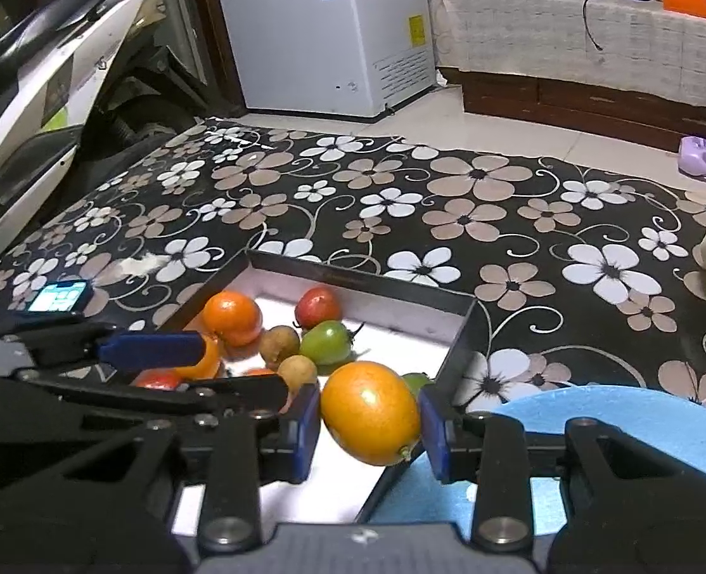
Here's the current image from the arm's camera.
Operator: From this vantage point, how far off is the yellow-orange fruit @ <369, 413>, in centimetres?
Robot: Approximately 13.0 cm.
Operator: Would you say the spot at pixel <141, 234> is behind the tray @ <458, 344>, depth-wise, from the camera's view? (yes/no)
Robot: Yes.
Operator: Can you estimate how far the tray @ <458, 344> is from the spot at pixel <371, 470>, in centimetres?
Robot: Estimated: 7.9 cm.
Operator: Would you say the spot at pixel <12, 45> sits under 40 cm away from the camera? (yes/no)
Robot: No.
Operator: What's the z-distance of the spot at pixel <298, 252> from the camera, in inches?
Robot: Looks like 15.7 in.
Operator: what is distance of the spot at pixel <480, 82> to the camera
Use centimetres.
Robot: Its depth is about 168.5 cm.
